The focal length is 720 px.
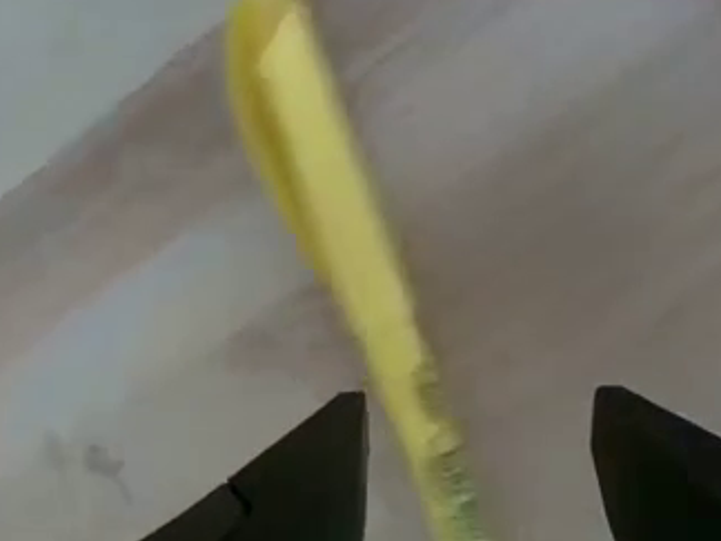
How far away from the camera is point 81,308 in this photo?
5.36 inches

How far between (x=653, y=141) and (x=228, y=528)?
0.288ft

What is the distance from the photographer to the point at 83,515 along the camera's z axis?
14.5cm

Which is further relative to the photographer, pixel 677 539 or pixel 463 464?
pixel 463 464

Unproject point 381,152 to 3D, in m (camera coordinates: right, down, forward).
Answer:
(0.004, -0.020, 0.121)

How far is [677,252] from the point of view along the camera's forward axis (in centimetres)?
11.6

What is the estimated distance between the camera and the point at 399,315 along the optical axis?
120 millimetres

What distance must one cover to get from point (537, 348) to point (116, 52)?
0.288 feet

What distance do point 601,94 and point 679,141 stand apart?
0.048 feet

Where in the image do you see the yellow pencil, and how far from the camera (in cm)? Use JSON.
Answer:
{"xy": [357, 301], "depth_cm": 11.9}

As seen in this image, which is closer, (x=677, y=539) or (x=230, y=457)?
(x=677, y=539)

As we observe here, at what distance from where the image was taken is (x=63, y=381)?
14.0cm

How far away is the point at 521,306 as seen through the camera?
122 millimetres

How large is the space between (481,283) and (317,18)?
51 mm

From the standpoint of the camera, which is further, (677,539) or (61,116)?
(61,116)

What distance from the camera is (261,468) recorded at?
7.8 cm

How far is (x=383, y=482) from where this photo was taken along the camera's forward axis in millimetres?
131

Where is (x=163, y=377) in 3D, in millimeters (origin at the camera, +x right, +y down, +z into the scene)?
(-36, 20, 136)
